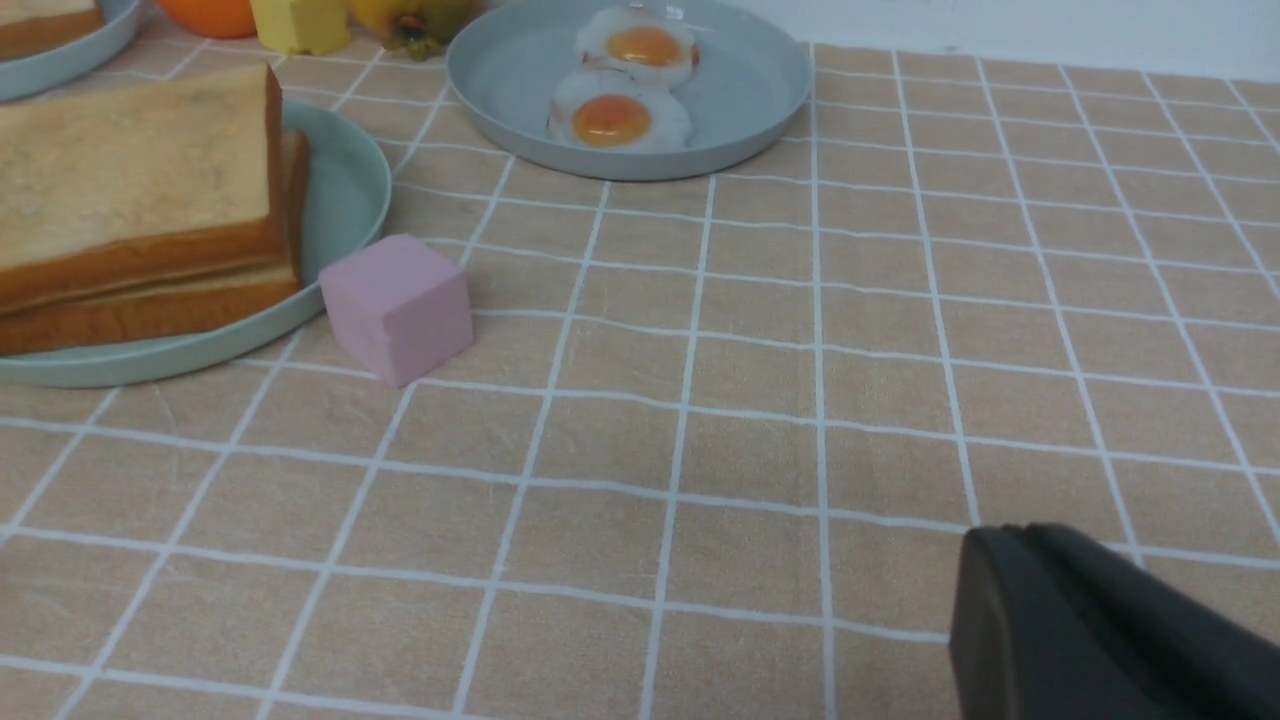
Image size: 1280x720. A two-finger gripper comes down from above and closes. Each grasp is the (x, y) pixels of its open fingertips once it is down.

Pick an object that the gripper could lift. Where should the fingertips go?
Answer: [[313, 354], [477, 300]]

